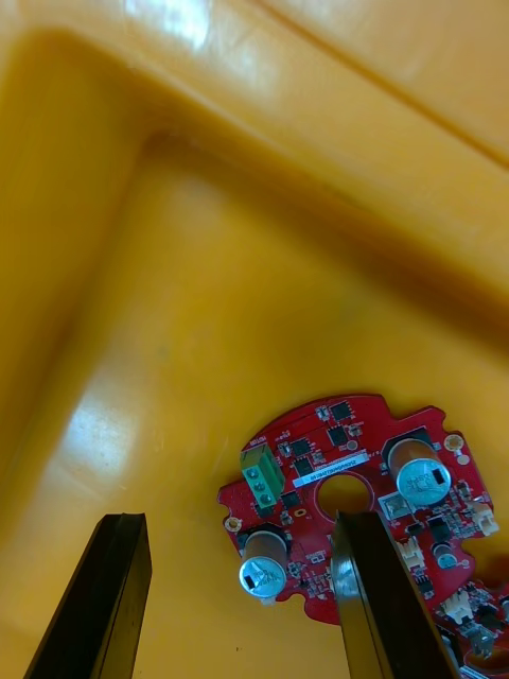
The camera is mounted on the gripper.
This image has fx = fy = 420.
- the surface at (169, 673) z distance from camera (millimeters): 196
- Euclidean distance the surface at (445, 178) to the surface at (298, 465) (millimeters): 113
- farther from camera (the surface at (443, 297) vs the surface at (351, 160)): surface at (443, 297)
- the circuit board at (330, 423) depth estimate (millimeters): 146
- sensor-to-surface at (298, 465) distance (millimeters): 149
- the surface at (156, 425) depth from viewpoint (millimeters): 154
